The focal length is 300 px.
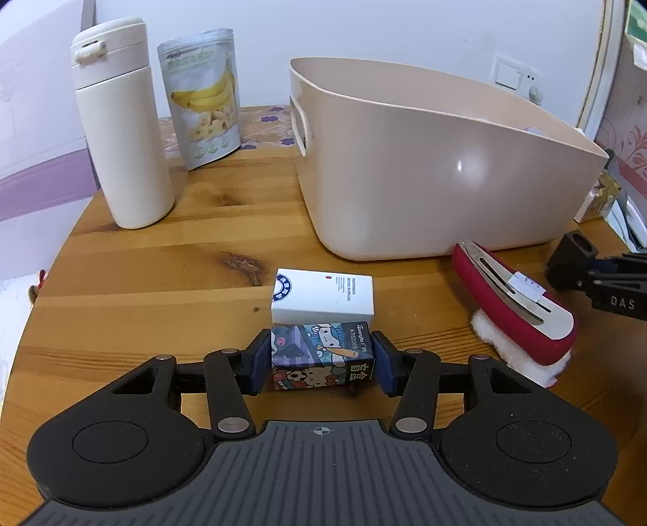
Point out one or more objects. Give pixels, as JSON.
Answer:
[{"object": "lilac band", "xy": [37, 186]}]

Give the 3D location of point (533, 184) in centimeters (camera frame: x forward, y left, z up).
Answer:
(16.9, -14.8, 5.6)

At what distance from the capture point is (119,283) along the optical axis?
0.191 metres

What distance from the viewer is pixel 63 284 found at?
0.184m

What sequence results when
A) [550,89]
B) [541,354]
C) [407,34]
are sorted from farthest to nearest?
[550,89] → [407,34] → [541,354]

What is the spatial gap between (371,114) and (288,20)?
1.427 feet

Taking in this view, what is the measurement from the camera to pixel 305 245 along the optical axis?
23.0 centimetres

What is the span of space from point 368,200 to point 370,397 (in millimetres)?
109

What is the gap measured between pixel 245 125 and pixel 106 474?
1.516 feet

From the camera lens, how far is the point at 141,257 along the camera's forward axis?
0.212 meters

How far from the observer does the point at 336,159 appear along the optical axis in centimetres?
15.7

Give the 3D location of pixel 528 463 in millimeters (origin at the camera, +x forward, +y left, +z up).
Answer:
(40, -42, -40)

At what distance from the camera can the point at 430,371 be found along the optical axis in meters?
0.087

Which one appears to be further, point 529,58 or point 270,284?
point 529,58

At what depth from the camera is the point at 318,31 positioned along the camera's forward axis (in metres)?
0.406

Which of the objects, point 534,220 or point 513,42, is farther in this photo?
point 513,42

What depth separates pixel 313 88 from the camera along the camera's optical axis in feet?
0.464

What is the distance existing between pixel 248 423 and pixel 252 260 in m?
0.163
